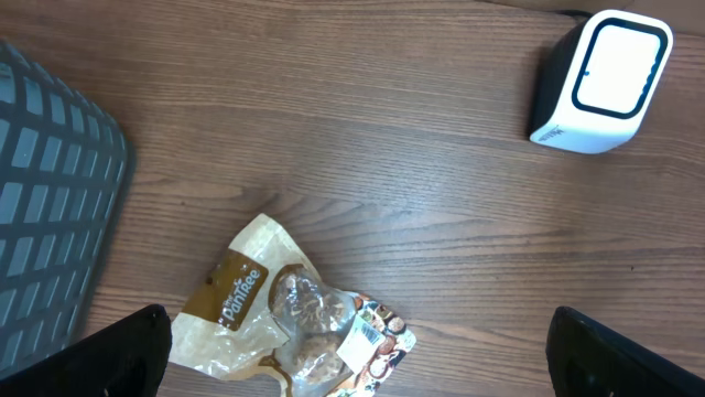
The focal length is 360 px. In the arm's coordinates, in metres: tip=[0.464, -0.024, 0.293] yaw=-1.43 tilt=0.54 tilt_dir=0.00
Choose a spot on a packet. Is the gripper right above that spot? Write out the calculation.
Packet: pixel (266, 321)
Going straight down, the gripper lands at: (331, 251)
Gap right in the picture ≈ -0.063 m
Gap up in the picture ≈ -0.065 m
Picture right, in the arm's axes = (cos(yaw), sin(yaw)) = (cos(-1.43), sin(-1.43)) = (0.140, -0.990)
Picture up, in the arm's axes = (-sin(yaw), cos(yaw)) = (0.990, 0.140)
Move = gap right × picture right + gap up × picture up = -0.063 × (0.140, -0.990) + (-0.065) × (0.990, 0.140) = (-0.073, 0.053) m
Goal = tip + move = (0.464, -0.024) + (-0.073, 0.053) = (0.391, 0.029) m
Length of the move = √((-0.073)² + 0.053²) = 0.090 m
Lined up (within 0.02 m)? 0.090 ≥ 0.02, so no
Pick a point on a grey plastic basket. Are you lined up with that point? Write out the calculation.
Grey plastic basket: pixel (67, 163)
Going straight down, the gripper lands at: (331, 251)
Gap right in the picture ≈ -0.207 m
Gap up in the picture ≈ 0.074 m
Picture right, in the arm's axes = (cos(yaw), sin(yaw)) = (cos(-1.43), sin(-1.43)) = (0.140, -0.990)
Picture up, in the arm's axes = (-sin(yaw), cos(yaw)) = (0.990, 0.140)
Move = gap right × picture right + gap up × picture up = -0.207 × (0.140, -0.990) + 0.074 × (0.990, 0.140) = (0.044, 0.215) m
Goal = tip + move = (0.464, -0.024) + (0.044, 0.215) = (0.508, 0.191) m
Length of the move = √(0.044² + 0.215²) = 0.219 m
Lined up (within 0.02 m)? 0.219 ≥ 0.02, so no
